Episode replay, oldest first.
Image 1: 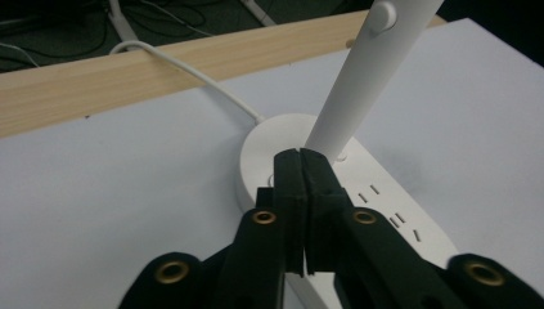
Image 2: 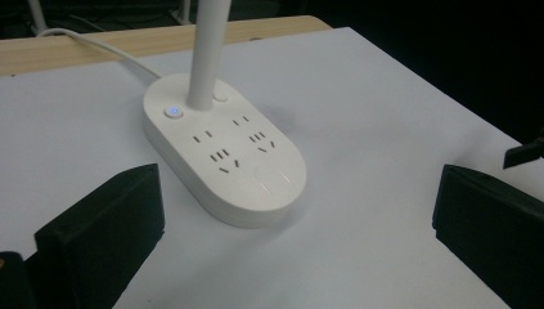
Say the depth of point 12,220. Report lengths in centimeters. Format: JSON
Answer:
{"estimate_cm": 18.6}
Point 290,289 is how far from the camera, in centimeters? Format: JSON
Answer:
{"estimate_cm": 21.2}
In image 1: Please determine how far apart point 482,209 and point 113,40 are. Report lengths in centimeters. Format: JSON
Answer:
{"estimate_cm": 143.0}
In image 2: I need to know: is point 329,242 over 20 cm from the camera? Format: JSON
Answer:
{"estimate": true}
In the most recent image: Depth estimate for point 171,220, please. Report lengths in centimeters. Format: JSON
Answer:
{"estimate_cm": 21.8}
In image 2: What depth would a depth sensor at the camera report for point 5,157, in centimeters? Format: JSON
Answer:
{"estimate_cm": 21.1}
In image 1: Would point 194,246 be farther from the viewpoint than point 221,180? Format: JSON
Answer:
{"estimate": false}
